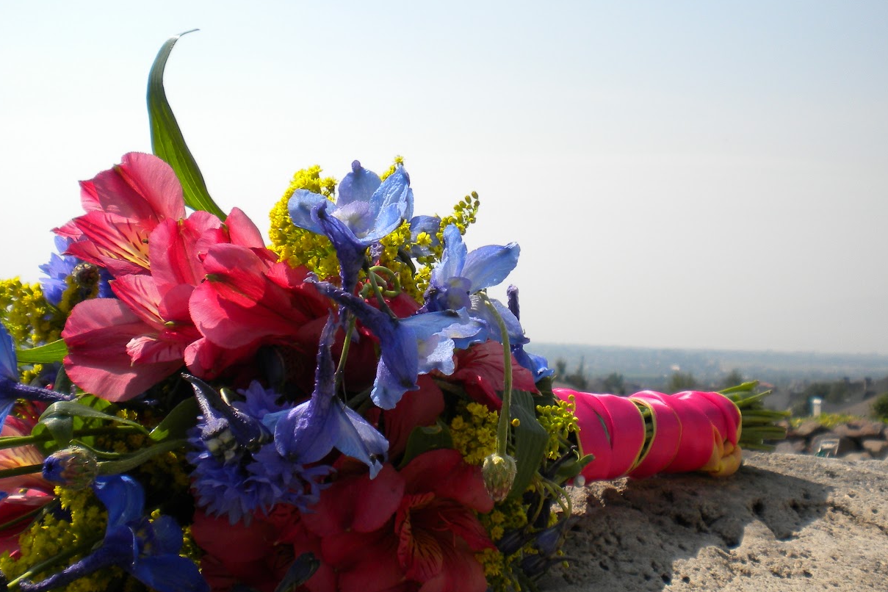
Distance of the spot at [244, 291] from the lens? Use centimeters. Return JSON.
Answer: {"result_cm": 30.2}
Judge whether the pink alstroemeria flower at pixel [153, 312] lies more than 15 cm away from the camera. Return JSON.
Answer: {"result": true}
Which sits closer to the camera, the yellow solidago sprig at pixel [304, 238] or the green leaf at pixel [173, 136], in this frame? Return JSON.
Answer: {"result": "yellow solidago sprig"}
